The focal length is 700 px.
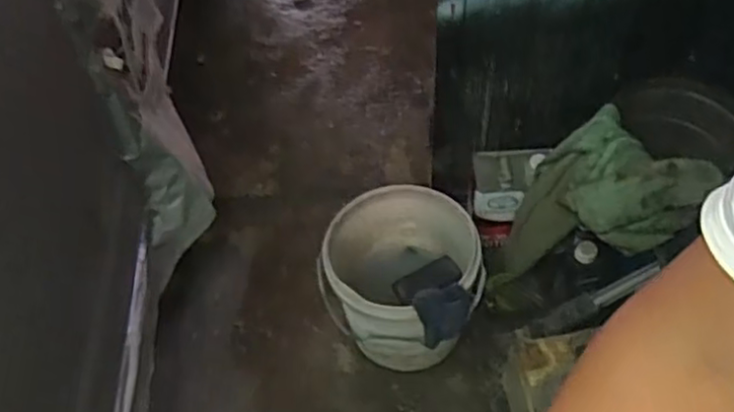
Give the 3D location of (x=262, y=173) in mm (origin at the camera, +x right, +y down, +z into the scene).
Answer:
(-266, -82, 1775)

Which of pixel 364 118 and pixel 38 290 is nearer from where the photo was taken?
pixel 38 290

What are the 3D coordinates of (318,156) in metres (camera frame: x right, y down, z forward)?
(-0.124, -0.127, 1.772)

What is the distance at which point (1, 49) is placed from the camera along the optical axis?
106.7 cm

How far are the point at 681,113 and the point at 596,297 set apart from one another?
0.40 metres

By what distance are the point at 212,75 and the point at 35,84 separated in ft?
2.35

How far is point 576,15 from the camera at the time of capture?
1231 mm

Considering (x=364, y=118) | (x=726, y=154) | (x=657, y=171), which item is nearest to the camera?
(x=657, y=171)

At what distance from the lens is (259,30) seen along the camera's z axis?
1906 millimetres

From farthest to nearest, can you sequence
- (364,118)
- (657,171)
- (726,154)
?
(364,118), (726,154), (657,171)

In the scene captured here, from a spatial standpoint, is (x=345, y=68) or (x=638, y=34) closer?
(x=638, y=34)

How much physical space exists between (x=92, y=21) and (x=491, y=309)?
946mm

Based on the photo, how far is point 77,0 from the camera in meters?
1.03

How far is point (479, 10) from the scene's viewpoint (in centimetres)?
118.1

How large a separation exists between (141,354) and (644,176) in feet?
3.13

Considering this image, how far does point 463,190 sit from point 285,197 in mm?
426

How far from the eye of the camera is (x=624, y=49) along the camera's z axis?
51.68 inches

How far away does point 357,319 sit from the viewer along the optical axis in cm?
127.0

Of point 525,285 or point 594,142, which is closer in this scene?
point 594,142

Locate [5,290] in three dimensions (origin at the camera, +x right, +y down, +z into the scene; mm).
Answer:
(-740, 173, 1423)

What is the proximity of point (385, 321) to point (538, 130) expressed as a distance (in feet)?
1.74

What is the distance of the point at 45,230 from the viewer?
1381 mm

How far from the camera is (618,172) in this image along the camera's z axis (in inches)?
47.78
